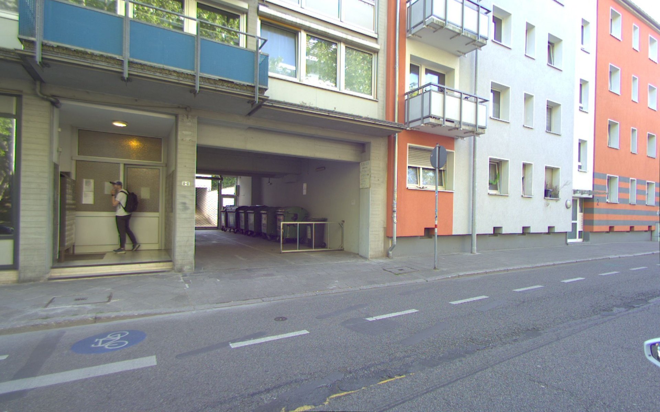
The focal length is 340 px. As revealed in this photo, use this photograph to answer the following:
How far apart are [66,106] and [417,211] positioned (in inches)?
368

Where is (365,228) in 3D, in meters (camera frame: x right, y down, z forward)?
(0.98, 0.59, 10.16)

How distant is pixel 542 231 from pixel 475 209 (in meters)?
4.95

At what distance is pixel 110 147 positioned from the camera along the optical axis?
348 inches

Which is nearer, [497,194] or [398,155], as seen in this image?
[398,155]

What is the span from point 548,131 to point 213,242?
578 inches

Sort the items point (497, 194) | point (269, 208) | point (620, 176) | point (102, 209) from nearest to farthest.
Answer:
1. point (102, 209)
2. point (497, 194)
3. point (269, 208)
4. point (620, 176)

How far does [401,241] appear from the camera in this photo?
10762mm

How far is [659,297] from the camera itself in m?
6.28

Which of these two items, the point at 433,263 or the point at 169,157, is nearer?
the point at 169,157

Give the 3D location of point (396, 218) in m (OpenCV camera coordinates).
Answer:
(1.97, 0.30, 10.37)

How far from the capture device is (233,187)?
21.1m

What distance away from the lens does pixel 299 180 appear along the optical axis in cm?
1458

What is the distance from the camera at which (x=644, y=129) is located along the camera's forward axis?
20.0 meters

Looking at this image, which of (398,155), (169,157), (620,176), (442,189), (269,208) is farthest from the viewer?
(620,176)

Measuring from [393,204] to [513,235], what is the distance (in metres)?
6.77

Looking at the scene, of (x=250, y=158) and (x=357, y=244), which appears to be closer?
(x=357, y=244)

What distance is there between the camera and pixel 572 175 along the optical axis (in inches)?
630

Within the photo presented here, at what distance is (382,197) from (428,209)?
1815mm

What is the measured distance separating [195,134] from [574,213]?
17.8 meters

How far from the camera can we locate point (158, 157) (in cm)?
940

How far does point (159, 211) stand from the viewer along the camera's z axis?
948 centimetres

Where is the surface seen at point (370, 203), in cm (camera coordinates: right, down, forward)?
(112, -15, 1010)
